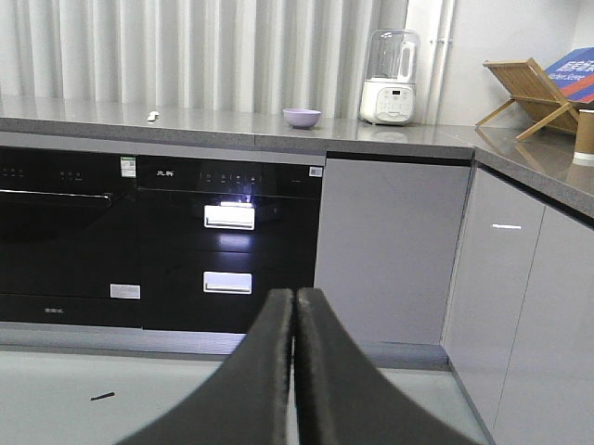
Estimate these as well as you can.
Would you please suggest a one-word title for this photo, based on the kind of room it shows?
Kitchen
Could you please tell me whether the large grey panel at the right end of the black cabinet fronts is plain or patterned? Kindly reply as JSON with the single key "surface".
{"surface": "plain"}
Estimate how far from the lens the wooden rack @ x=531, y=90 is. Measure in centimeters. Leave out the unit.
168
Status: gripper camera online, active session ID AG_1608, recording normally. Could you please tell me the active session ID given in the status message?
It is AG_1608.
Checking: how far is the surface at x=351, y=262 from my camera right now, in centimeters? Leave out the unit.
156
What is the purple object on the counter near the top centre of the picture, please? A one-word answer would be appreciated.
Bowl
